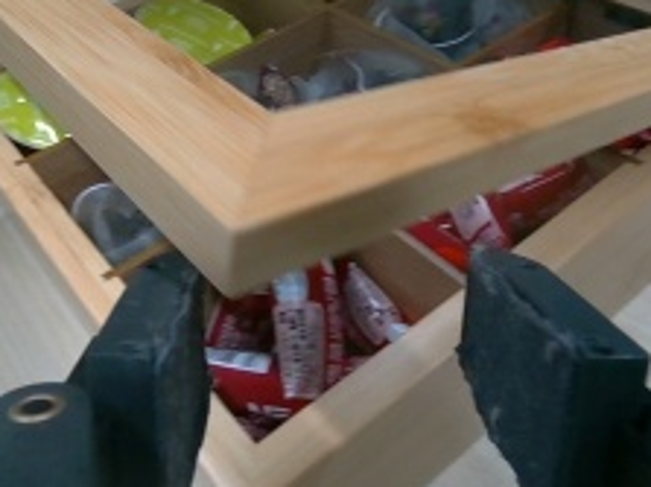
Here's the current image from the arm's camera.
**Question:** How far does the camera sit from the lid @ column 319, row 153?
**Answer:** By my estimate, the lid @ column 319, row 153 is 9.4 cm from the camera.

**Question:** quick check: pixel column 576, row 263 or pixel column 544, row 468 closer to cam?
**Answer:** In the comparison between pixel column 576, row 263 and pixel column 544, row 468, the closer to the camera is pixel column 544, row 468.

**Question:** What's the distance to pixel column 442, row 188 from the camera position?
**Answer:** In camera coordinates, pixel column 442, row 188 has a depth of 10.0 cm.

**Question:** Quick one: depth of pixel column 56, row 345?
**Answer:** The estimated depth of pixel column 56, row 345 from the camera is 24.9 cm.

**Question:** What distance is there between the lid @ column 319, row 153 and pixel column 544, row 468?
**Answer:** The real-world distance between the lid @ column 319, row 153 and pixel column 544, row 468 is approximately 5.1 cm.

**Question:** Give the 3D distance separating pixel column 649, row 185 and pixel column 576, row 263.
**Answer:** Between pixel column 649, row 185 and pixel column 576, row 263, the distance is 3.4 cm.

